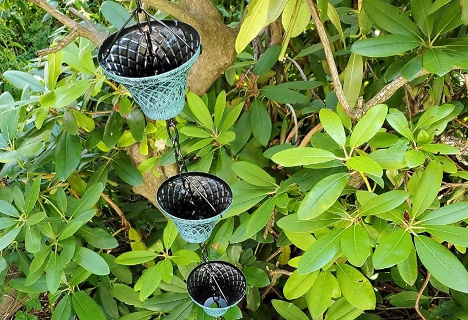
Input: What would you say the width of the lattice metal cup seen at column 155, row 69 is? In cm, please. Just the number.
Output: 11.2
Input: Can you estimate how long the glossy green leaf seen at column 322, row 196 is? In cm, please. Just the number.
Output: 8.8
Input: How wide is the glossy green leaf seen at column 322, row 196, for grasping purposes? In cm, please. Just the number.
Output: 3.5
Input: Along the viewing direction, how far away is the small twig seen at column 420, row 294? In cm, please. Just the number.
Output: 106.9
